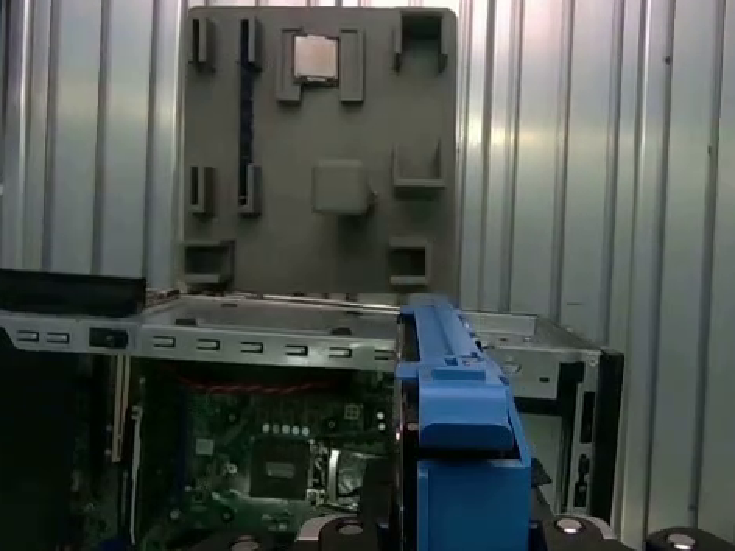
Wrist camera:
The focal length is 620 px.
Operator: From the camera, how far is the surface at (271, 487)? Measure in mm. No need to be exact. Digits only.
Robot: 477
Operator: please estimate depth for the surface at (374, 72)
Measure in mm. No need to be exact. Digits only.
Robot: 465
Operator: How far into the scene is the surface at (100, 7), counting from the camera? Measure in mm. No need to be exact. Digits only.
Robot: 484
